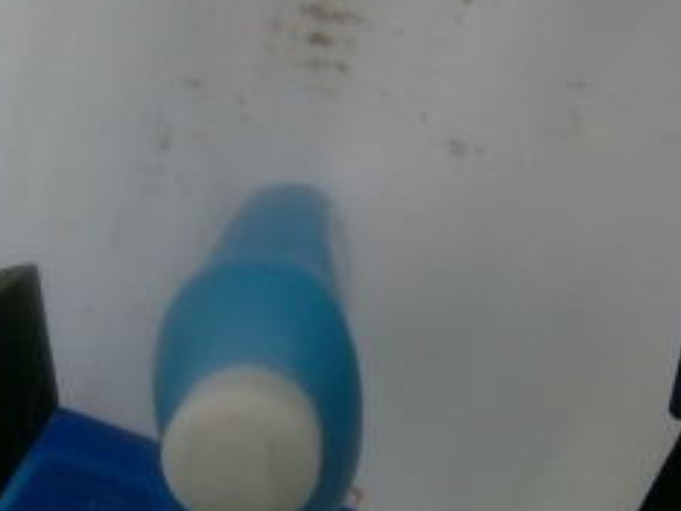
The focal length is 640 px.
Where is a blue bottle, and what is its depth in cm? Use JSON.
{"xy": [258, 401], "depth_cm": 12.4}
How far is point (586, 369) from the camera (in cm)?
31.5
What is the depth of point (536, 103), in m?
0.288
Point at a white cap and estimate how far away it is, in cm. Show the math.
Location: (241, 448)
Edge pixels: (162, 448), (320, 448)
Size in the image = 320 − 162 = 158 px
True size ≈ 3.2 cm
Distance from the camera = focal length × true size ÷ size in the image = 640 × 3.2 ÷ 158 = 13.0 cm
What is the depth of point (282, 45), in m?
0.289
